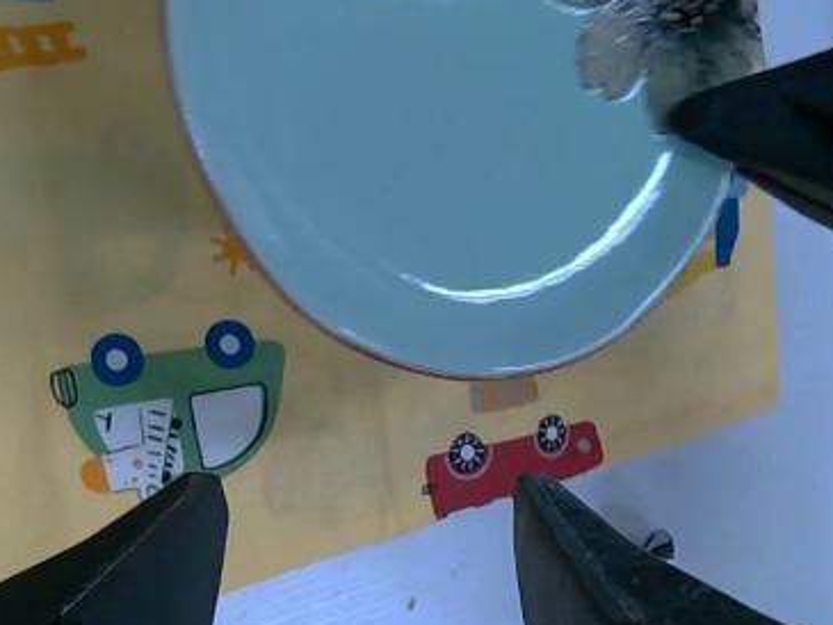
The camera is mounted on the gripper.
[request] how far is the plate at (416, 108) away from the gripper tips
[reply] 132mm
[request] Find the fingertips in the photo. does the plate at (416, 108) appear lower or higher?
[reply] higher
